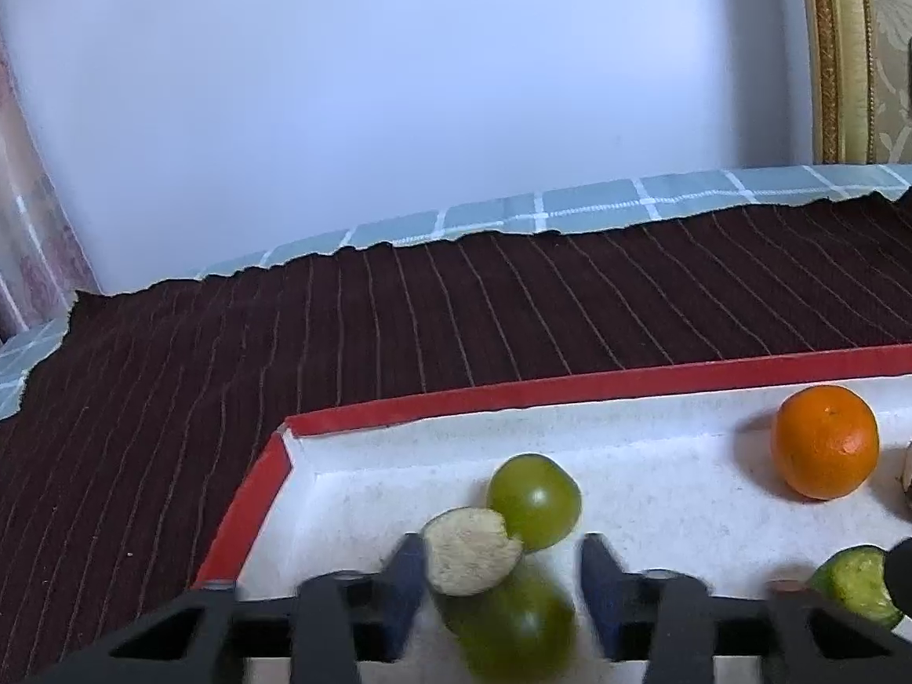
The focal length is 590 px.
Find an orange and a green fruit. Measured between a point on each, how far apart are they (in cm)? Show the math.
Orange: pixel (824, 434), depth ≈ 18.6 cm
Green fruit: pixel (537, 499), depth ≈ 19.8 cm
Difference in the image plane ≈ 10.5 cm
Depth difference = 19.8 - 18.6 = 1.2 cm
Straight-line distance = sqrt(difference in the image plane^2 + depth difference^2) = sqrt(10.5^2 + 1.2^2) = 10.6 cm
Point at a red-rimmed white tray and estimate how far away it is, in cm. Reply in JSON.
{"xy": [667, 452], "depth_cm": 23.7}
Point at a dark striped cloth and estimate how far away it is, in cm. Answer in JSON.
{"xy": [101, 495], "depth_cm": 29.0}
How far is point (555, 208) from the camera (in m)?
0.489
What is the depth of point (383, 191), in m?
0.798
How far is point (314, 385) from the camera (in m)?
0.333
